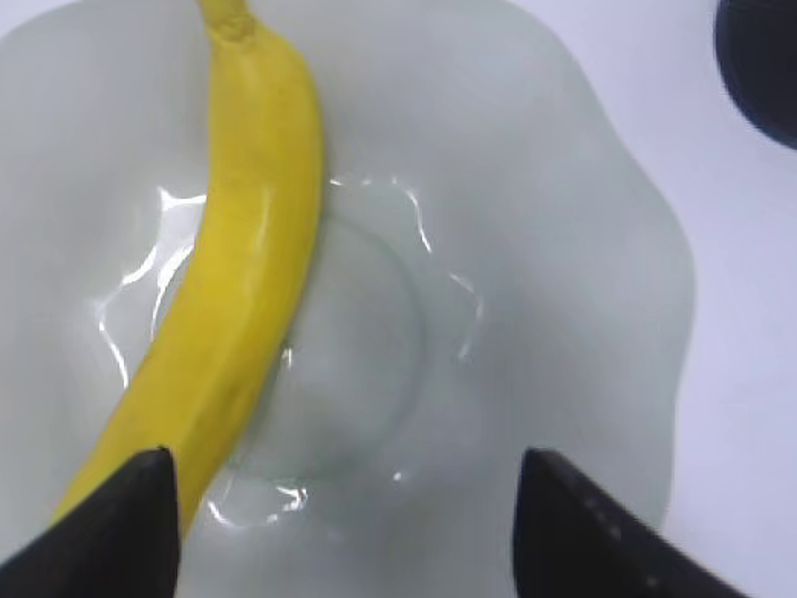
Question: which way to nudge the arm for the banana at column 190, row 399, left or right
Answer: left

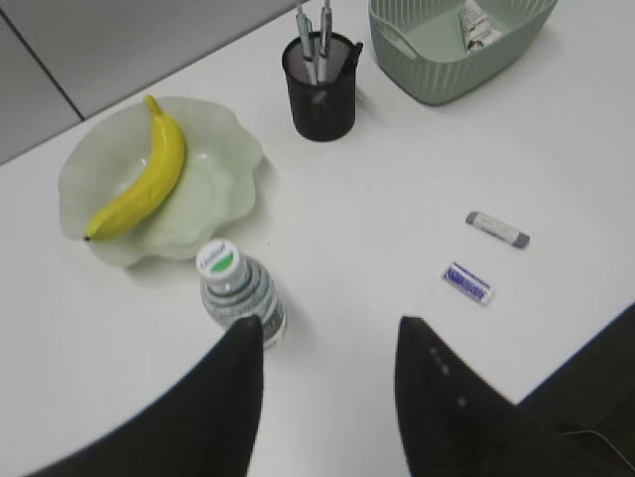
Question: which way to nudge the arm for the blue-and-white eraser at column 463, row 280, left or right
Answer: right

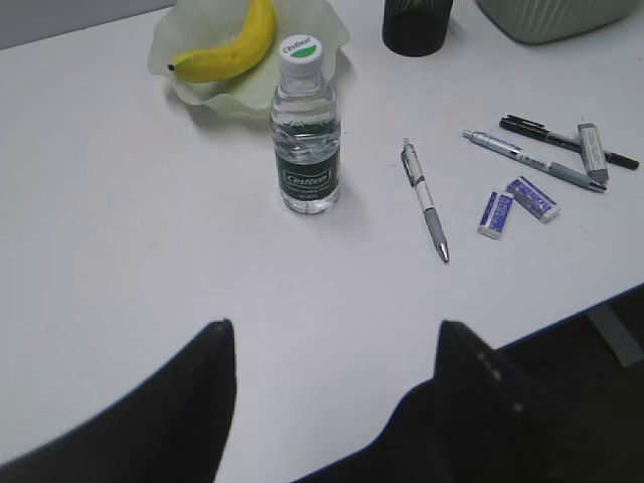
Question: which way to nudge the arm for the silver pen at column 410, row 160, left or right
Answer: right

